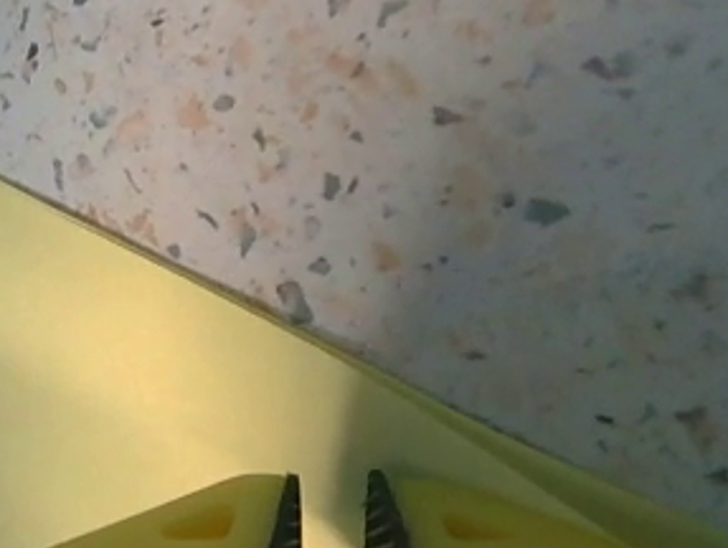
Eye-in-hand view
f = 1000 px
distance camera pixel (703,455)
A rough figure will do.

Approximately 80 millimetres.

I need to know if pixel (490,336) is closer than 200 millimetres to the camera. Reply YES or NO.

YES

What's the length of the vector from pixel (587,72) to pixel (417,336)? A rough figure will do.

Looks like 29 millimetres.

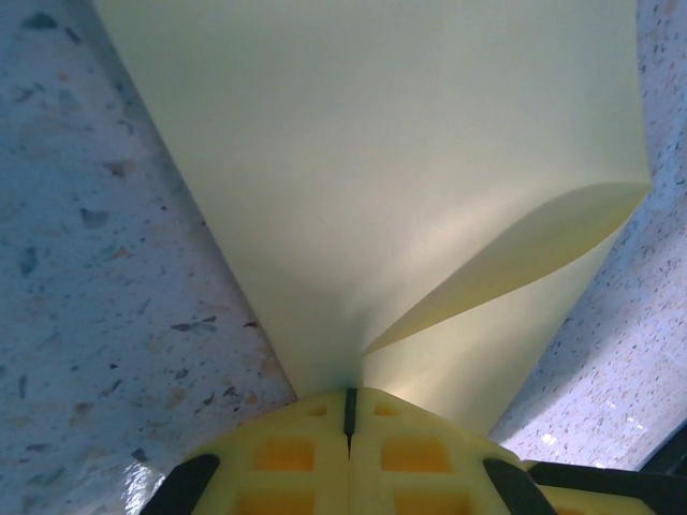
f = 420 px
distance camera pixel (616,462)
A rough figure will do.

Approximately 240 millimetres.

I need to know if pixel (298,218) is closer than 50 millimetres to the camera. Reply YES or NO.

NO

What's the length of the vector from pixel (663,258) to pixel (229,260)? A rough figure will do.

Looks like 163 millimetres.

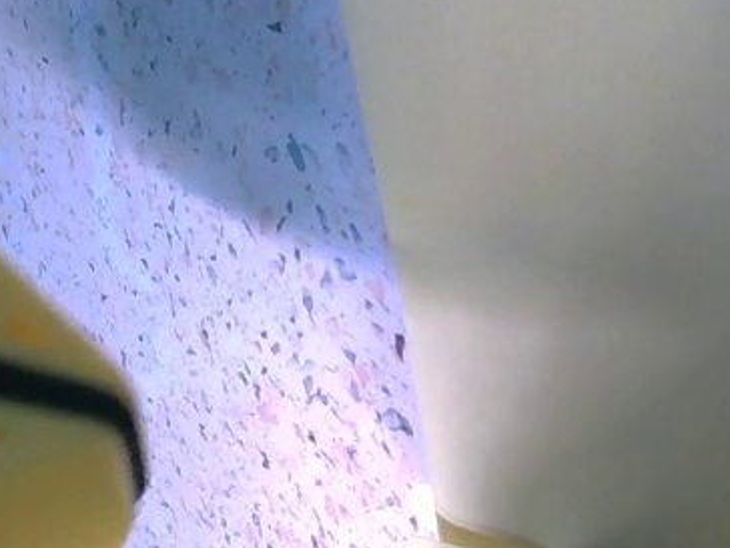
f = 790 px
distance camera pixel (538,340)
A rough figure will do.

Approximately 82 millimetres.

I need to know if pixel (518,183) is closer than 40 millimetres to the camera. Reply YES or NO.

NO

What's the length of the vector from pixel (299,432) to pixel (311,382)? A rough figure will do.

Looks like 12 millimetres.

